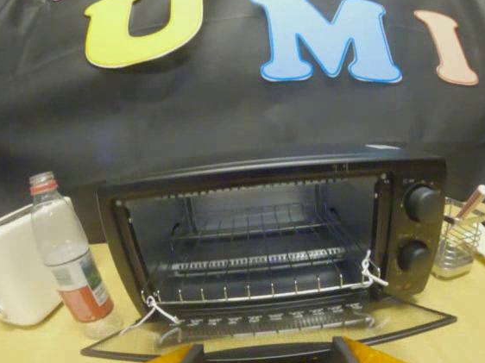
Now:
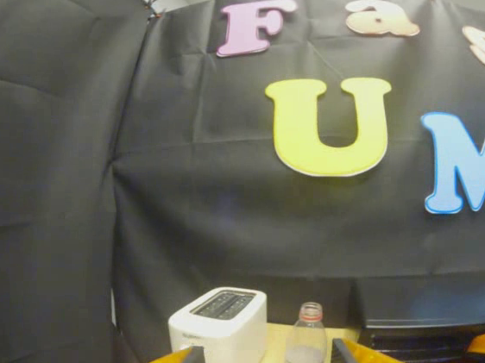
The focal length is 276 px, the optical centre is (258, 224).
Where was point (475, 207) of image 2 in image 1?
[332, 73]
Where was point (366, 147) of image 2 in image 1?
[178, 28]
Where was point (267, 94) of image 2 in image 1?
[85, 13]
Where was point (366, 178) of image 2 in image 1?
[184, 58]
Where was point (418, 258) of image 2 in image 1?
[261, 137]
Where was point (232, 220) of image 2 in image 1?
[49, 138]
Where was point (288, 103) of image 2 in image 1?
[103, 14]
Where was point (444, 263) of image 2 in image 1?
[300, 141]
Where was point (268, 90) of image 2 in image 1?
[88, 10]
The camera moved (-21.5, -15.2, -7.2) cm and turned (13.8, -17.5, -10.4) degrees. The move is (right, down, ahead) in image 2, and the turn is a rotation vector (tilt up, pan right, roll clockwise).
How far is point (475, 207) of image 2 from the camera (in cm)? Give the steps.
Match in image 1: (332, 73)
Lens distortion: too large to triangulate
Estimated depth: about 58.0 cm
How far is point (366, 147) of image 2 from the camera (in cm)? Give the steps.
Match in image 1: (178, 28)
Lens distortion: too large to triangulate
Estimated depth: about 64.3 cm
